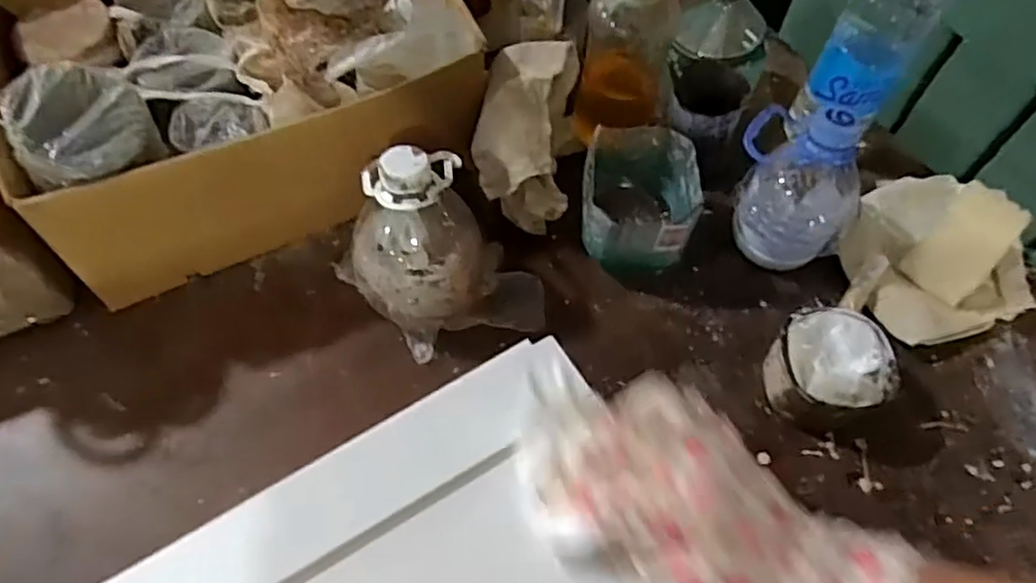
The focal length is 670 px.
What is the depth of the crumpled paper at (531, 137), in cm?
51.3
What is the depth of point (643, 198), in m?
0.478
